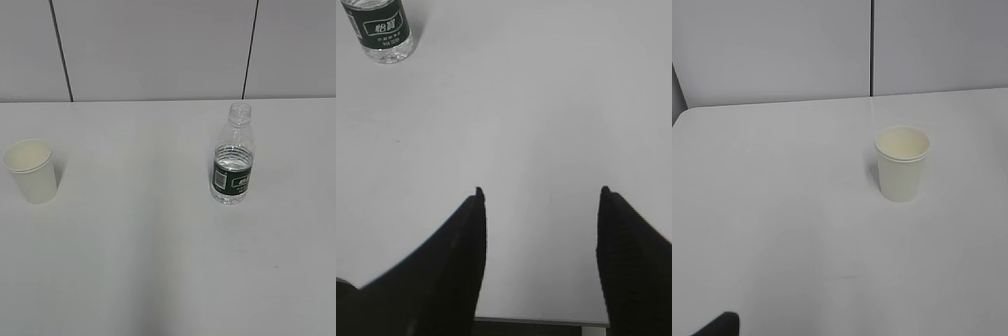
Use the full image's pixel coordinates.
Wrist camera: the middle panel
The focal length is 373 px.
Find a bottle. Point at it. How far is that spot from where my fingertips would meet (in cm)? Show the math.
Where the fingertips would meet: at (541, 217), depth ≈ 12.1 cm
Bottle: at (376, 19), depth ≈ 39.6 cm
Forward = object depth - fingertip depth = 39.6 - 12.1 = 27.5 cm
Right of the fingertips ≈ -17.7 cm
Down from the fingertips ≈ -15.1 cm
Distance = √(forward² + right² + down²) = √(27.5² + (-17.7)² + (-15.1)²) = 36.0 cm
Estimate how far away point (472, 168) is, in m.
0.38
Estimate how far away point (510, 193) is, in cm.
36.3
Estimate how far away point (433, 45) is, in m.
0.48
